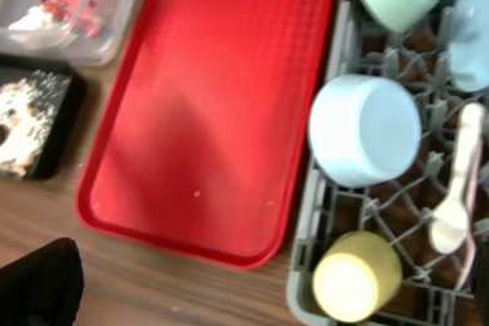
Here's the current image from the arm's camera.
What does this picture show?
A red tray lies on a wooden surface between some containers on the left and a grey rack holding cups and a spoon on the right.
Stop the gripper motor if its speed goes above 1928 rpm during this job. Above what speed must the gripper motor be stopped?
1928 rpm
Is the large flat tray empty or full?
The tray is empty.
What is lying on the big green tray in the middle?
The tray is red, not green.
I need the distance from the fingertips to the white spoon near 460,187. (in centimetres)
Looks like 36.8cm.
